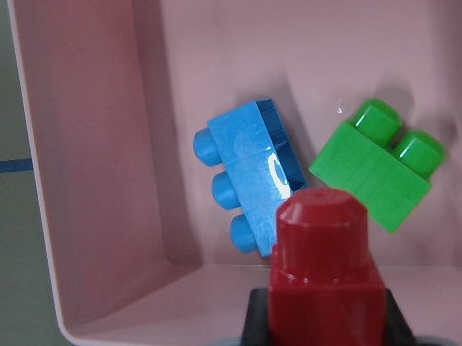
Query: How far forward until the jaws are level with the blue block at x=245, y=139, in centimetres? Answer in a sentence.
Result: The approach-axis offset between the TCP and the blue block at x=245, y=139 is 14.2 cm.
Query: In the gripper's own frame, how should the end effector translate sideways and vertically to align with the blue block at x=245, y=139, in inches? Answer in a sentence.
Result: To line the gripper up with the blue block at x=245, y=139 in its own frame, it should move 1.5 in to the left and 1.9 in up.
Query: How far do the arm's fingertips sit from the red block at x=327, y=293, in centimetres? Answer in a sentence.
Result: The separation between the fingertips and the red block at x=327, y=293 measures 4.8 cm.
